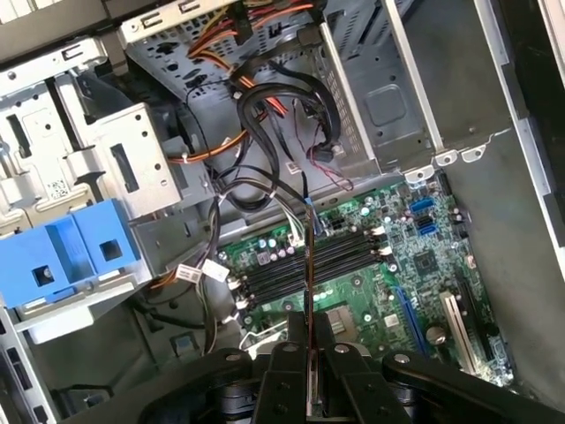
### Which of the spot at (271, 158) and the spot at (60, 190) is at the greater distance from the camera? Return JSON.
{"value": "spot at (271, 158)"}

### Which is more close to camera, the spot at (355, 200) or the spot at (119, 140)? Return JSON.
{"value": "spot at (119, 140)"}

### Assess if the spot at (195, 43) is at a larger distance from the camera than the spot at (174, 410). Return JSON.
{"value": true}

### Determine whether the spot at (82, 162) is positioned at a distance of less than 0.08m from the camera. Return JSON.
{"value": false}

### how far between the spot at (195, 43) and the spot at (355, 200)
(in metres) Return JSON.
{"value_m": 0.205}

### Taking depth into account, what's the distance between the spot at (82, 162) and the spot at (174, 410) (metres)? Return JSON.
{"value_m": 0.160}

